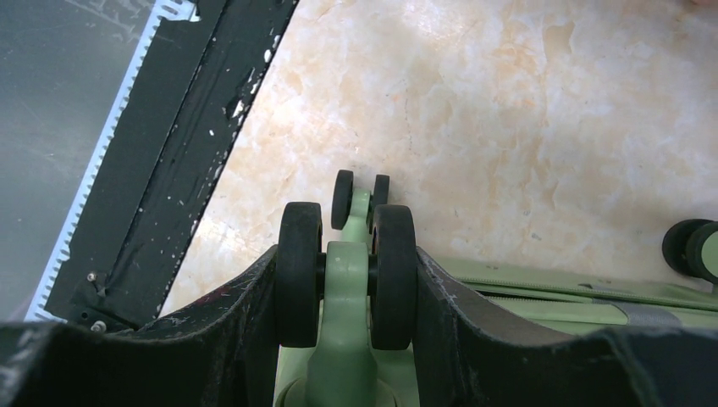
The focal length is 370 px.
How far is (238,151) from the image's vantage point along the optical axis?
36.9 cm

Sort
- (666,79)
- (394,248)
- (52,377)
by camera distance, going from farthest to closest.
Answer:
(666,79)
(394,248)
(52,377)

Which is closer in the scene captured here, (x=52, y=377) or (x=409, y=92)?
(x=52, y=377)

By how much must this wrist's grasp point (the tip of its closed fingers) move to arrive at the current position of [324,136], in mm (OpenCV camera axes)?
(-30, -89, 214)

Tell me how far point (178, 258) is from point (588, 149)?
423 mm

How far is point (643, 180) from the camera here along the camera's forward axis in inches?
13.68

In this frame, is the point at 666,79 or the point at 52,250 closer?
the point at 666,79

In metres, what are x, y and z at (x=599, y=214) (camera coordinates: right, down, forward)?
(0.232, 0.008, 0.352)

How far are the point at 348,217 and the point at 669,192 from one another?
0.309 meters

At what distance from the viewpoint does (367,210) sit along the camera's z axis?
323mm

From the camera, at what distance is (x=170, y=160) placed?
1.213ft

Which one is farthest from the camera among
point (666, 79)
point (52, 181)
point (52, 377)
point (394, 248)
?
point (52, 181)

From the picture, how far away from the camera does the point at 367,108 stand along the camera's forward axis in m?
0.359

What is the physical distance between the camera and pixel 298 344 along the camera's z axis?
0.129 meters

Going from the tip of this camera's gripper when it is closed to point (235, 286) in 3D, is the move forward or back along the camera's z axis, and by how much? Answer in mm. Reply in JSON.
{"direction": "back", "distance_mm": 48}

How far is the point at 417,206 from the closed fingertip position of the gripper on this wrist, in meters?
0.223

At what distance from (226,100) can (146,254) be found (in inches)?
7.06

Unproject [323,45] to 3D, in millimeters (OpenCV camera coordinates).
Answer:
(-36, -157, 358)

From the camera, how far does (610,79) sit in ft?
1.128

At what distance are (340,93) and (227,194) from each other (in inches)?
6.02

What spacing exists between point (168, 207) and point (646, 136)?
0.475m

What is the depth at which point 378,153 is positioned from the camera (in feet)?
1.185

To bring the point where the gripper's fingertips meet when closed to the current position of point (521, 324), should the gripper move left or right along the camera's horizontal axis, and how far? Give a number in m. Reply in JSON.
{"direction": "right", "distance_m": 0.038}

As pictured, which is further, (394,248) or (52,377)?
(394,248)

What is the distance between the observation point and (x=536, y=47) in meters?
0.346

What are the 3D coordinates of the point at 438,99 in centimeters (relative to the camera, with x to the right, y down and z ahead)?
(7.6, -10.3, 35.5)

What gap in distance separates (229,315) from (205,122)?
330mm
